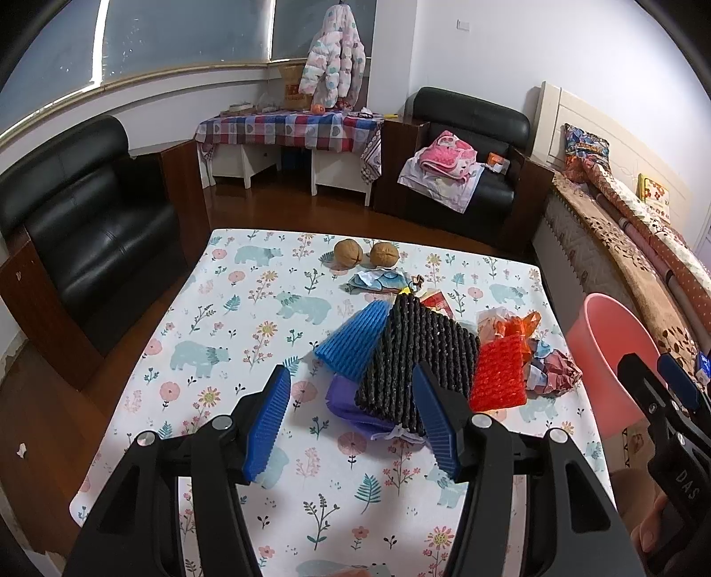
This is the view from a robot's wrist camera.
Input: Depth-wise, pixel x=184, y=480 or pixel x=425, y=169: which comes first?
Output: Pixel x=184, y=480.
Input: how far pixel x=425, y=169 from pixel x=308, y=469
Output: Approx. 133.8 centimeters.
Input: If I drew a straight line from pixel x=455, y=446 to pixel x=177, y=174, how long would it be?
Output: Approx. 111.5 centimeters.
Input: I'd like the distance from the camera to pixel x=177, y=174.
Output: Approx. 78.3 centimeters.
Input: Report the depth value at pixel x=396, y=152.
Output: Approx. 124.0 centimeters.
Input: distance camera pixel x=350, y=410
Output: Approx. 19.8 centimeters.
